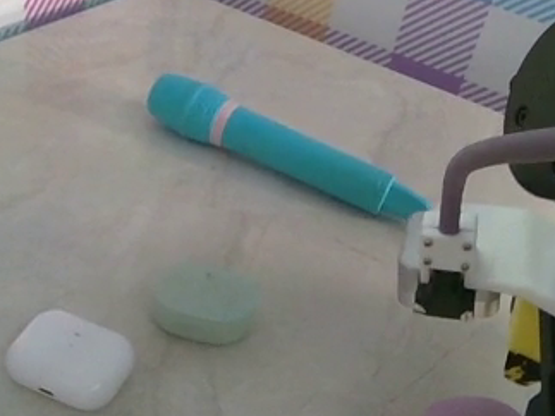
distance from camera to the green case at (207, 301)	37.6 cm
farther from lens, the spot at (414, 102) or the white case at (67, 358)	the spot at (414, 102)
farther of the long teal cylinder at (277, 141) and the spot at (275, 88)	the spot at (275, 88)
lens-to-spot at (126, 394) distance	34.8 cm
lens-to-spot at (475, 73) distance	74.9 cm
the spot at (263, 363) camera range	38.0 cm
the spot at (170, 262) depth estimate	42.9 cm
